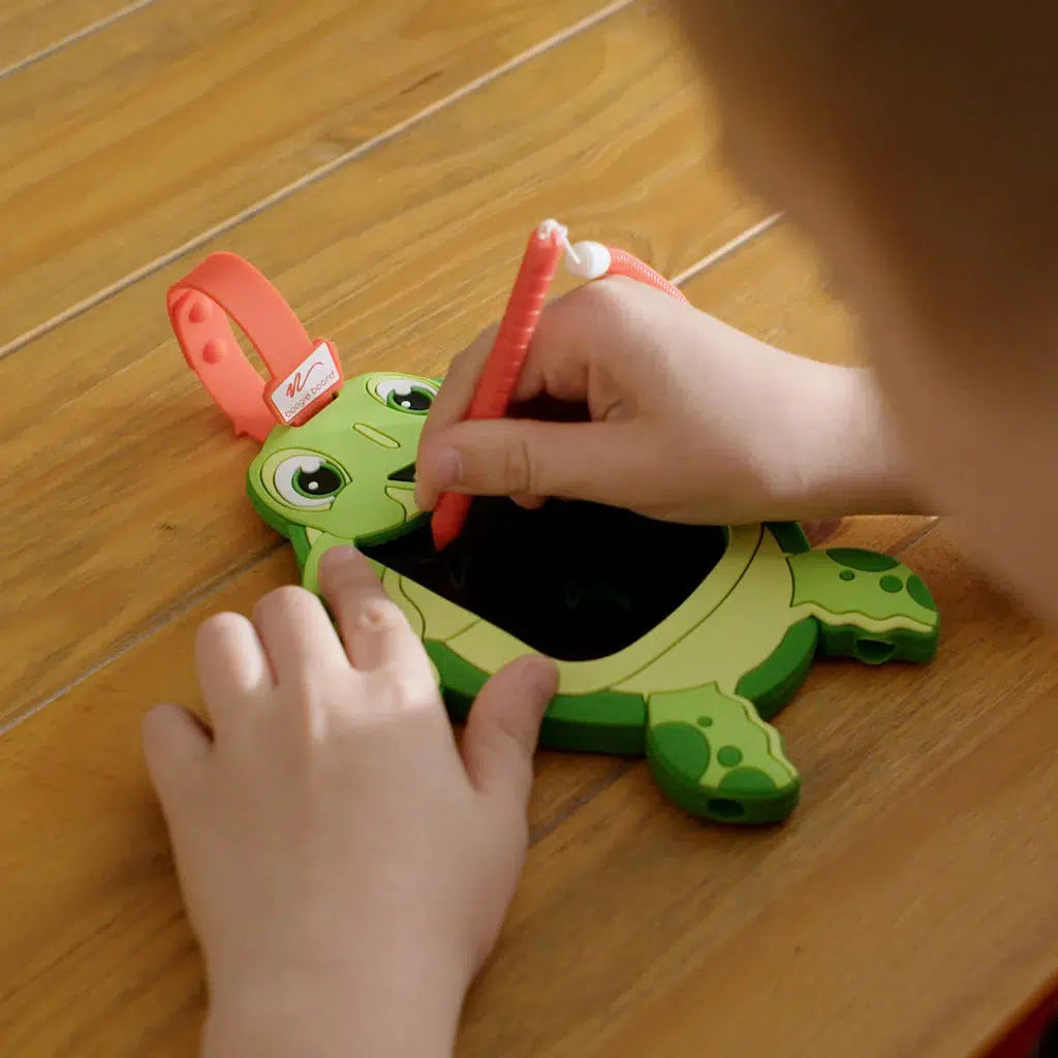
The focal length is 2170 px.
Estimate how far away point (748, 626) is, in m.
0.52
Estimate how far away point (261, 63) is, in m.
0.70
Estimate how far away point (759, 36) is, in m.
0.37
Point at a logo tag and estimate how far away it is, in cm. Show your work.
Position in the image: (306, 383)
Edges: (278, 411), (334, 353)
Apparent span = sqrt((334 - 278)^2 + (411 - 353)^2) = 81 px
Actual span ≈ 2.1 cm
Depth = focal length * actual span / apparent span = 2170 * 2.1 / 81 = 56.3 cm
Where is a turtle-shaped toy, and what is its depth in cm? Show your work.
Position in the image: (597, 601)
Edges: (253, 469), (925, 659)
Apparent span = sqrt((925 - 253)^2 + (659 - 469)^2) = 698 px
Actual span ≈ 17.1 cm
Depth = focal length * actual span / apparent span = 2170 * 17.1 / 698 = 53.2 cm
